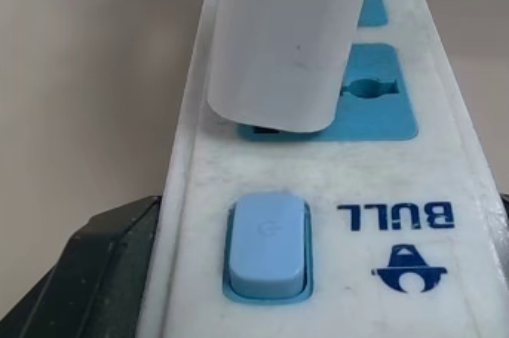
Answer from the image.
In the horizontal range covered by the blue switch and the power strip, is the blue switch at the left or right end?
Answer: left
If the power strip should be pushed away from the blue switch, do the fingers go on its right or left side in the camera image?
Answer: left
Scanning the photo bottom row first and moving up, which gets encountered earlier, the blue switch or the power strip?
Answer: the power strip
